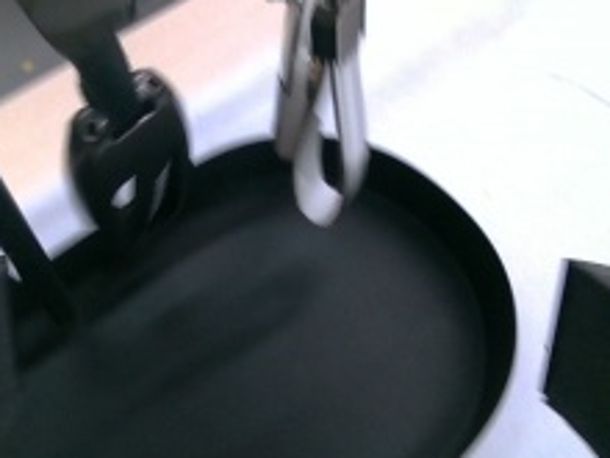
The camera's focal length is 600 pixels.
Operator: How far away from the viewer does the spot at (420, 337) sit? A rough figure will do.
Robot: 25 cm
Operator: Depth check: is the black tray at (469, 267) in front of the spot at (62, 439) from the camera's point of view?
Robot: no
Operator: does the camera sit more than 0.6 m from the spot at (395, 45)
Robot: no
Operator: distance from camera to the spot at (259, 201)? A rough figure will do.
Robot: 28 cm
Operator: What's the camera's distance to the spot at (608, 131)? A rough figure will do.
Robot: 32 cm
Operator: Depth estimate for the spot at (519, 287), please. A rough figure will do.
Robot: 27 cm
